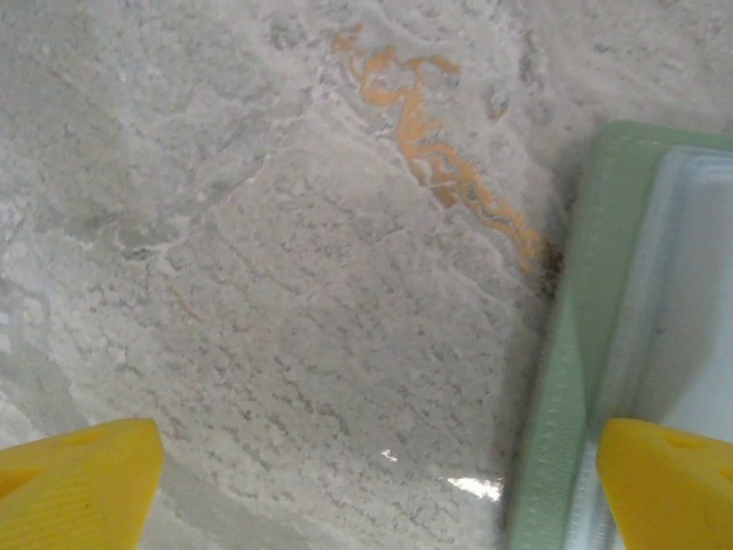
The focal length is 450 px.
The distance between the lens and pixel [538, 283] is 4 in.
From the lens, pixel [556, 293] is about 4 in away.
A straight line from pixel [181, 81] to the card holder at [574, 345] would be 4 in long.
The depth at pixel [181, 81] is 4 in.
The segment joining pixel [632, 194] and pixel [611, 96] has a length of 1 in.
